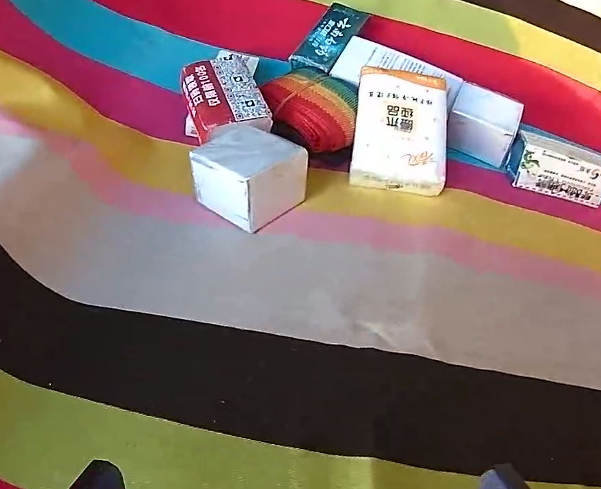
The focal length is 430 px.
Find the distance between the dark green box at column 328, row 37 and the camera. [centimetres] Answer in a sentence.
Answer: The camera sees the dark green box at column 328, row 37 at a depth of 29.9 cm.
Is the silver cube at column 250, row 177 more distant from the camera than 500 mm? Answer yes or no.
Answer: No
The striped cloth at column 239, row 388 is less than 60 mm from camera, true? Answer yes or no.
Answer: No
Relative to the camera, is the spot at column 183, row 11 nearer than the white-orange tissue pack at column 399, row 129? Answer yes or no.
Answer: No
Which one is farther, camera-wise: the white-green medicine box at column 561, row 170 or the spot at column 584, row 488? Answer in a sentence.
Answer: Of the white-green medicine box at column 561, row 170 and the spot at column 584, row 488, the more remote from the camera is the white-green medicine box at column 561, row 170.
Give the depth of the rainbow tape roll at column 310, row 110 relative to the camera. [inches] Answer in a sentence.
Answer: The distance between the lens and the rainbow tape roll at column 310, row 110 is 10.2 in.
